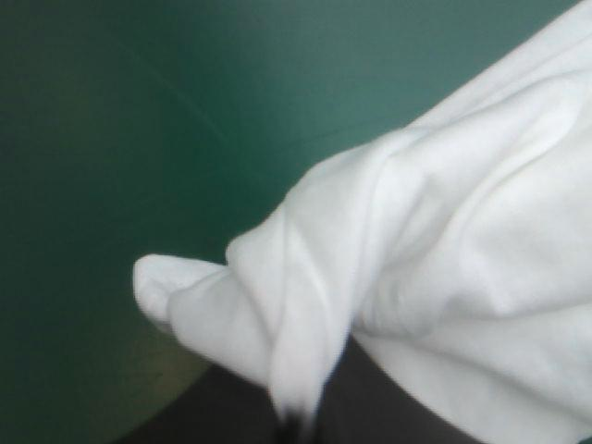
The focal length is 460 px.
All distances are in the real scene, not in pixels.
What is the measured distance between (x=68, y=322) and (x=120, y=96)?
0.09 m

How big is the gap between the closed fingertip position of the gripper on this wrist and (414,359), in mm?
55

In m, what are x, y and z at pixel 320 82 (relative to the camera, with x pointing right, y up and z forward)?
(0.011, 0.046, 0.179)

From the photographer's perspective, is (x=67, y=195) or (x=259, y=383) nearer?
(x=259, y=383)

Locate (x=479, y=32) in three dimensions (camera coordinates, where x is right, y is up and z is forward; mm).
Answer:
(70, 62, 172)

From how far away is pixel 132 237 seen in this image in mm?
185

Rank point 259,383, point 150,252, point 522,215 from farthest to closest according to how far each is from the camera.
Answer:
point 150,252, point 522,215, point 259,383

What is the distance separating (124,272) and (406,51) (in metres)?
0.14

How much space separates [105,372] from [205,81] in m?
0.12

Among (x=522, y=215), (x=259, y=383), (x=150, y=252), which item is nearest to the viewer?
(x=259, y=383)

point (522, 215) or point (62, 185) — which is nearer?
point (522, 215)

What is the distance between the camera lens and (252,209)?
0.590 feet

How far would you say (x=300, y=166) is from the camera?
17.8 centimetres

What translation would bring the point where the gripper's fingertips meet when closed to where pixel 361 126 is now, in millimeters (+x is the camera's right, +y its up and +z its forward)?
(25, 60, 56)

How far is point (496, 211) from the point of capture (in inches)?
5.53

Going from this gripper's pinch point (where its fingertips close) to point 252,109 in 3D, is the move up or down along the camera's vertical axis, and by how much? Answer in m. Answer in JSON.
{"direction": "up", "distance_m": 0.067}

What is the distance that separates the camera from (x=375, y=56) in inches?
6.96

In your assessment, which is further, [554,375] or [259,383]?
[554,375]

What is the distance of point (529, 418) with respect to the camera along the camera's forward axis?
15.1 cm

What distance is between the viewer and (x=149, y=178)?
186 millimetres

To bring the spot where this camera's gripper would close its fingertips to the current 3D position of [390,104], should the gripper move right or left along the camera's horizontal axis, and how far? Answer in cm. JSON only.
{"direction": "right", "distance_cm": 3.6}

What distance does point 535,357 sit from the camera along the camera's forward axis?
149mm

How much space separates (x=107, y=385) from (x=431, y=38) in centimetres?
18.5

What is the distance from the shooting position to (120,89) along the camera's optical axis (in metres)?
0.19

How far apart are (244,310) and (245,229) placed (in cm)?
7.7

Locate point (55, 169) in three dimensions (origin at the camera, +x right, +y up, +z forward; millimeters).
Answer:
(-98, 12, 191)
